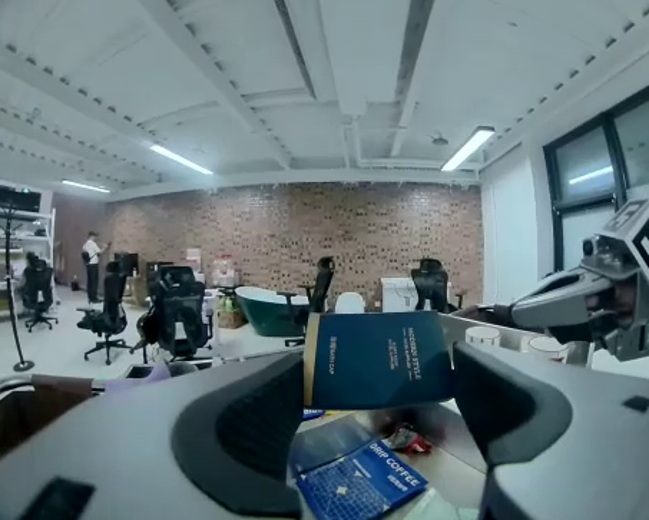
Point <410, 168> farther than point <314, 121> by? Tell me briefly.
Around 0.70 m, I think.
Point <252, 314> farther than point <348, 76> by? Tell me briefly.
Around 1.87 m, I think.
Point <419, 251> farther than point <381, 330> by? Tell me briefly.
Around 3.23 m, I think.
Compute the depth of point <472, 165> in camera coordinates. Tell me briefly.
Roughly 2.78 m from the viewpoint.
